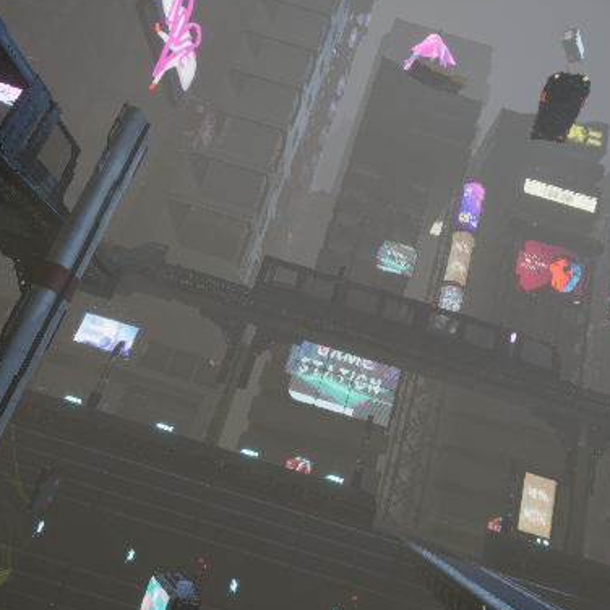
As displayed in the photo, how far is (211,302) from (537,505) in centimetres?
3222

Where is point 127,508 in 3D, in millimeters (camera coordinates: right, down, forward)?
(-10262, 11762, 32428)

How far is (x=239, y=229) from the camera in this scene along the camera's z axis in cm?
5450

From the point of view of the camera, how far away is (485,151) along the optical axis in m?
55.8

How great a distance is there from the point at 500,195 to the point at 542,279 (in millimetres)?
11626

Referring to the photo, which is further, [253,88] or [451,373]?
[253,88]

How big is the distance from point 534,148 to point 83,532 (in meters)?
51.7

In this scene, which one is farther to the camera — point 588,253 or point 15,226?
point 588,253

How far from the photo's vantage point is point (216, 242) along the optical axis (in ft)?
177

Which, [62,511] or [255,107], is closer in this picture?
[62,511]

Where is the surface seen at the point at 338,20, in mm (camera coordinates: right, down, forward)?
(4674, -39210, 68153)

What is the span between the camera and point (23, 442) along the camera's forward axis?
33.3 metres

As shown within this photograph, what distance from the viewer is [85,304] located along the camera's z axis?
54392 mm

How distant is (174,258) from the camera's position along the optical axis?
52851mm

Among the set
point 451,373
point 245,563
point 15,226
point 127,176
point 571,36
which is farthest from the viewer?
point 571,36

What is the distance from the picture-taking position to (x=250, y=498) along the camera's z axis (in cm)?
3268

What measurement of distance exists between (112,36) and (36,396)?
174ft

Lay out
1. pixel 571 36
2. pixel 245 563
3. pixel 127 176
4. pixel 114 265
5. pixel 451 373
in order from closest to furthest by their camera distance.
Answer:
pixel 127 176 → pixel 114 265 → pixel 245 563 → pixel 451 373 → pixel 571 36

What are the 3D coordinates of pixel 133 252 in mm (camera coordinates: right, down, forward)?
(-10417, -3409, 32746)

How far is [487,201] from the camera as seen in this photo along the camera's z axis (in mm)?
55736

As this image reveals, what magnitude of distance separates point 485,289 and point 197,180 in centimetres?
3246

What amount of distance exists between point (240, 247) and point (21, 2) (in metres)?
38.9

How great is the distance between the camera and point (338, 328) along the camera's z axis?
36.3 m
